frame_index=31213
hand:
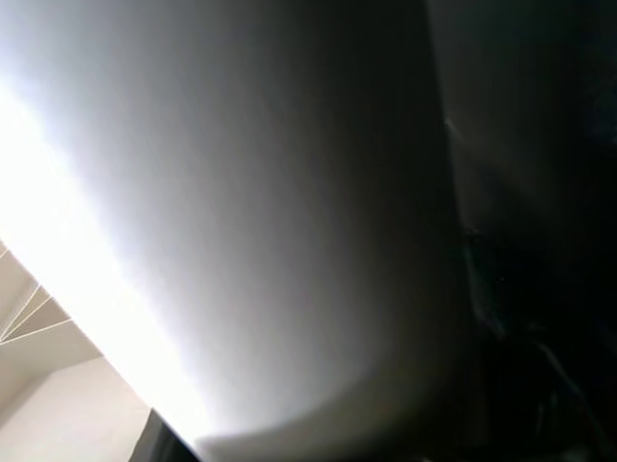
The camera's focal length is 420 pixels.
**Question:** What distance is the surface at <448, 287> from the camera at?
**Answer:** Approx. 7.1 cm

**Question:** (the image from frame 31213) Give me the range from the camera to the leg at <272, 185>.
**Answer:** Approx. 5.3 cm

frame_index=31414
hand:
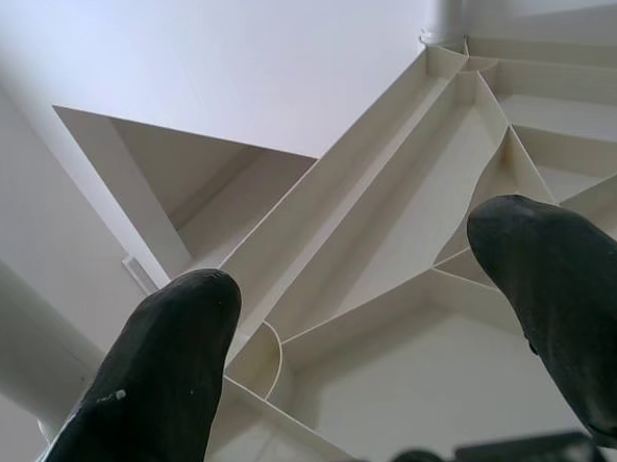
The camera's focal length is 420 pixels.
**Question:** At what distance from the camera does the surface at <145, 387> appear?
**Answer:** Approx. 6.4 cm

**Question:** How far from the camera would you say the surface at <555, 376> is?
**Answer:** Approx. 7.4 cm

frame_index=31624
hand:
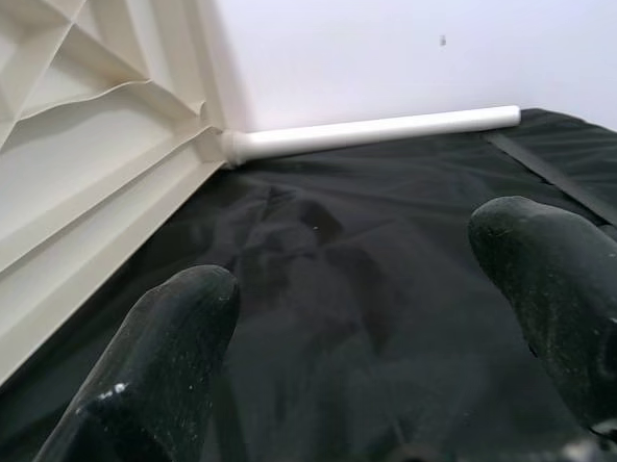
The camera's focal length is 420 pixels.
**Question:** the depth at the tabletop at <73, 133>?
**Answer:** Approx. 30.2 cm

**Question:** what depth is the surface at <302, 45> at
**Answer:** Approx. 49.6 cm

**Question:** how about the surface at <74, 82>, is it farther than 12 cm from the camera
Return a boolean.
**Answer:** True

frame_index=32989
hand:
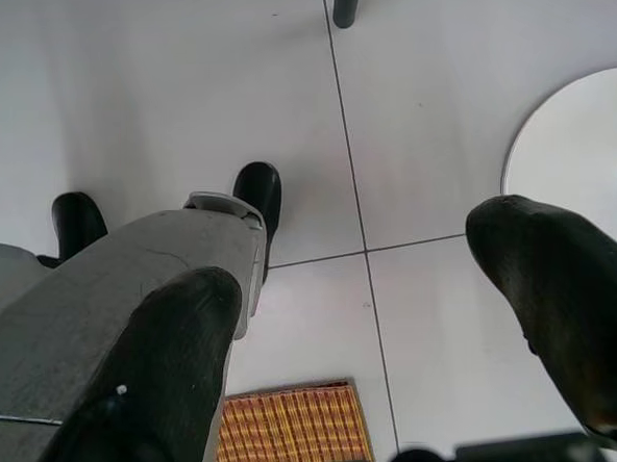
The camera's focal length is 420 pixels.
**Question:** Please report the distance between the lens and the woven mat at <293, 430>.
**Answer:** Approx. 65.0 cm

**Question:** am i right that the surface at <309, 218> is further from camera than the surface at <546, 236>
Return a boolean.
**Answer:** True

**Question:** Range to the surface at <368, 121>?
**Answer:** Approx. 58.2 cm

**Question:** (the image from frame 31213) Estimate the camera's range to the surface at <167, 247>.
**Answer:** Approx. 5.4 cm

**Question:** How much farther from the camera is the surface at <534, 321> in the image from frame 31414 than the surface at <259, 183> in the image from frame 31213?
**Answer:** 2.6 cm

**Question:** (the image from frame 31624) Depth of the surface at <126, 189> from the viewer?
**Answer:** Approx. 33.7 cm

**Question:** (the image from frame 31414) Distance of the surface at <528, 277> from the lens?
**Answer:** Approx. 8.0 cm

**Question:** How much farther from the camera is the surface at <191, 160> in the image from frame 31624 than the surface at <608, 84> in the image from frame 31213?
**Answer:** 38.5 cm

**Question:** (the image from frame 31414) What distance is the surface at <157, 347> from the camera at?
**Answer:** Approx. 6.9 cm

